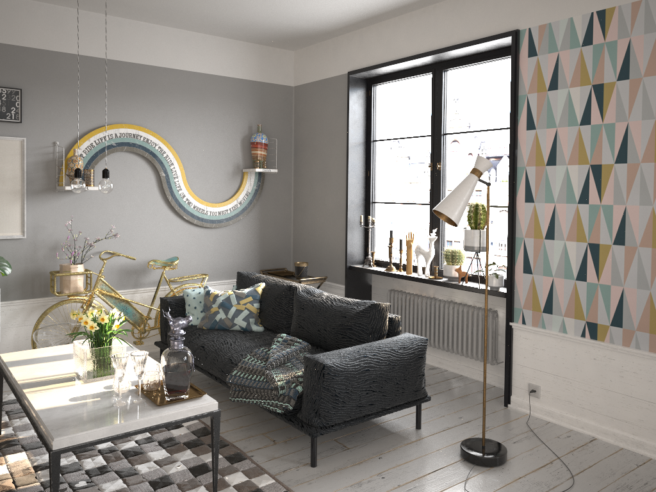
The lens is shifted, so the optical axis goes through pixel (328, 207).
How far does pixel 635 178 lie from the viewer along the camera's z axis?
3.31 m

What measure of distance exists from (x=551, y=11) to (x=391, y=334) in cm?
237

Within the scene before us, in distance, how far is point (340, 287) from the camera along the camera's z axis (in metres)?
5.47

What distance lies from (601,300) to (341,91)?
304 centimetres

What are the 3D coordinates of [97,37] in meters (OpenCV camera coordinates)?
(-1.98, -1.46, 4.86)

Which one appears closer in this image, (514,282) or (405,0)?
(514,282)

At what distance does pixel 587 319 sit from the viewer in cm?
355

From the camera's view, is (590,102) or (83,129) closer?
(590,102)

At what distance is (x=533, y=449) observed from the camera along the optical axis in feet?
10.9

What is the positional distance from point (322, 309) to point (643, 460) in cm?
207

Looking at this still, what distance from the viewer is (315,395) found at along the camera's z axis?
3.05m

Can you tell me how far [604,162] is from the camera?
346 centimetres

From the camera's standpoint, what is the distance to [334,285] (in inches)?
218

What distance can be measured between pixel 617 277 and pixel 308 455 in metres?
2.10

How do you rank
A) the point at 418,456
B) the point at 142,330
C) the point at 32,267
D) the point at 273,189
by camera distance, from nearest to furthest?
the point at 418,456 → the point at 32,267 → the point at 142,330 → the point at 273,189

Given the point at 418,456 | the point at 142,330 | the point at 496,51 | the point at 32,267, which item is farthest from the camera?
the point at 142,330

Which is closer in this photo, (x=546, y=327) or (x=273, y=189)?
(x=546, y=327)

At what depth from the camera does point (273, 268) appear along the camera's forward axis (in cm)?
595

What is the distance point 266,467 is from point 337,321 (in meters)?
1.00

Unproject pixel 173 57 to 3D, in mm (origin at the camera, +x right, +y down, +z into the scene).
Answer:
(-1441, -1390, 5278)

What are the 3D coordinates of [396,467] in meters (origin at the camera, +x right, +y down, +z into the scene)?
(0.37, 1.41, 3.07)

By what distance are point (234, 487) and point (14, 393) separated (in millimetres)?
1201

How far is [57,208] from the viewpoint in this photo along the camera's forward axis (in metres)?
4.71
